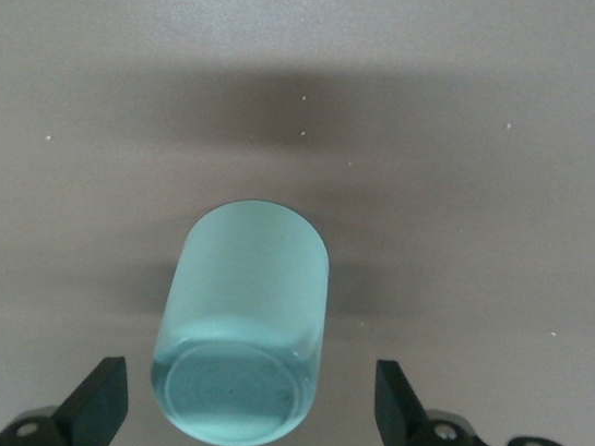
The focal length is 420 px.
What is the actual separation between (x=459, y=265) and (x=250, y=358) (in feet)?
0.414

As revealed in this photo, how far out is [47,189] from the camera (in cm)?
19.6

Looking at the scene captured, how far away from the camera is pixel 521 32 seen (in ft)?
0.558

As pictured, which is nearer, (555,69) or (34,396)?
(555,69)

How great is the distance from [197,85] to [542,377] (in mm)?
240

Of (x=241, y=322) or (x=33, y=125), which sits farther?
(x=33, y=125)

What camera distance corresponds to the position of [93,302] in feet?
0.728

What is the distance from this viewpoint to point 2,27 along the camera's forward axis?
6.63 inches

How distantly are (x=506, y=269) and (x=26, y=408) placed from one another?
28.8 centimetres

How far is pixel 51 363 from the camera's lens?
239mm

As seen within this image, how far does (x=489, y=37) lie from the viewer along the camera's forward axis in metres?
0.171

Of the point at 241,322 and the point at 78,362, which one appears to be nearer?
the point at 241,322

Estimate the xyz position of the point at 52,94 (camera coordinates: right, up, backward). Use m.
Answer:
(-0.107, 0.056, -0.179)

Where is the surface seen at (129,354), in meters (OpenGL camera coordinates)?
(-0.095, -0.075, -0.236)

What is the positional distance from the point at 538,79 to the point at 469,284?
100 millimetres

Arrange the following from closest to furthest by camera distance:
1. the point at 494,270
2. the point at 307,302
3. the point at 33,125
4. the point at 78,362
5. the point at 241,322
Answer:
the point at 241,322 → the point at 307,302 → the point at 33,125 → the point at 494,270 → the point at 78,362

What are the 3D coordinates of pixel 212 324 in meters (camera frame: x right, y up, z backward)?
(-0.026, -0.031, -0.130)

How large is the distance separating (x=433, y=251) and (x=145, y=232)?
0.465ft

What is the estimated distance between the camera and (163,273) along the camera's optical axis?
21.5 cm

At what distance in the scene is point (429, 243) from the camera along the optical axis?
0.208m

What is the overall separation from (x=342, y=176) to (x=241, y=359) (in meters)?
0.097

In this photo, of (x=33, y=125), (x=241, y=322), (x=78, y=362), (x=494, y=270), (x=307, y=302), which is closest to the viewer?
(x=241, y=322)

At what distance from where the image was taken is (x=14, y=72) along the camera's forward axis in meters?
0.175
